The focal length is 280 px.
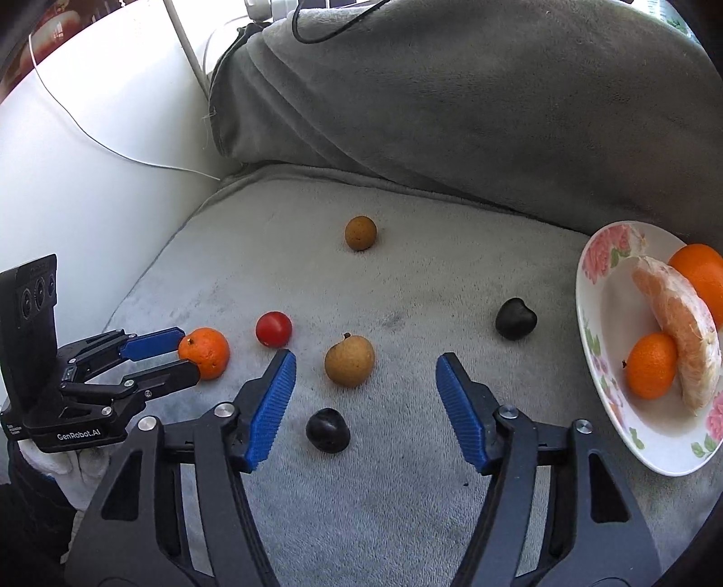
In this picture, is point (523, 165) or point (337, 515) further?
point (523, 165)

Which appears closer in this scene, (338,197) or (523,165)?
(523,165)

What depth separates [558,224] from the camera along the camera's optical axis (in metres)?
0.18

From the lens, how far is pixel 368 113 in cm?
20.0

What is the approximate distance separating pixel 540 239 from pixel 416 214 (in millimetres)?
107

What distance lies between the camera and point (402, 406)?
0.458 feet

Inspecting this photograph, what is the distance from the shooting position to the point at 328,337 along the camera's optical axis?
7.03 inches

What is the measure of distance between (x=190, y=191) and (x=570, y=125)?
18.21 inches

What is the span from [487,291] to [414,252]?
0.06m

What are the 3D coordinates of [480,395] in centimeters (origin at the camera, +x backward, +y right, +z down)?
(-8.1, 3.8, 3.6)

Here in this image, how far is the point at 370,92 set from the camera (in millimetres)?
179

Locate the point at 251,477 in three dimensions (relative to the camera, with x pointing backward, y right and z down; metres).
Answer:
(-0.126, -0.066, 0.113)

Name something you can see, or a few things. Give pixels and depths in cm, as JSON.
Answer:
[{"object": "longan", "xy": [349, 363], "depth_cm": 14.1}, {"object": "blanket", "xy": [407, 497], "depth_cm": 10.7}, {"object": "floral bowl", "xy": [600, 257], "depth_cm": 13.0}]

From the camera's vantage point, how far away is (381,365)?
0.16 meters

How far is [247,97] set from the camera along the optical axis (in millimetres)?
263

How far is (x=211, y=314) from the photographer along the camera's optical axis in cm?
21.8

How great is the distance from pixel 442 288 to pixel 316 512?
0.16 meters

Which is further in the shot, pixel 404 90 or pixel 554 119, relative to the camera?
pixel 404 90
